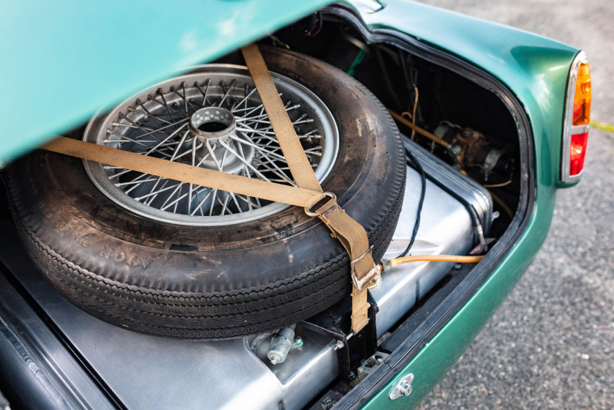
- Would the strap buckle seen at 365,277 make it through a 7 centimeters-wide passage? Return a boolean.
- True
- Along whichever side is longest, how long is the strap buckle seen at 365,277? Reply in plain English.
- Probably 6.9 centimeters.
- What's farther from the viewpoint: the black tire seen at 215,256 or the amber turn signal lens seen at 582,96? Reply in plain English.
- The amber turn signal lens.
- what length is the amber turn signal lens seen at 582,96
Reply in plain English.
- My estimate is 11.3 centimeters.
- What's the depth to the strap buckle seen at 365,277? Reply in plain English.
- I'd say 117.9 centimeters.
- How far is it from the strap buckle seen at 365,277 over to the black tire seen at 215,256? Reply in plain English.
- Roughly 22.8 centimeters in a straight line.
